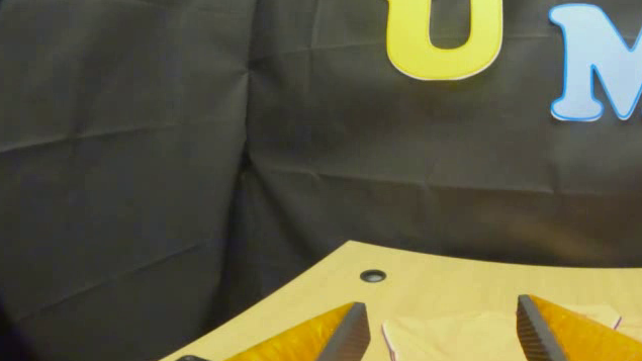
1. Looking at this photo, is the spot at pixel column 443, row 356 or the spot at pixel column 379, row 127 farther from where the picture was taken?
The spot at pixel column 379, row 127
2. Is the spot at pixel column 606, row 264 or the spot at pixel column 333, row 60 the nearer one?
The spot at pixel column 606, row 264
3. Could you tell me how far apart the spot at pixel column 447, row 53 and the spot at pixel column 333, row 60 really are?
About 342mm
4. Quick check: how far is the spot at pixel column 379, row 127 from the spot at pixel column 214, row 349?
About 721mm
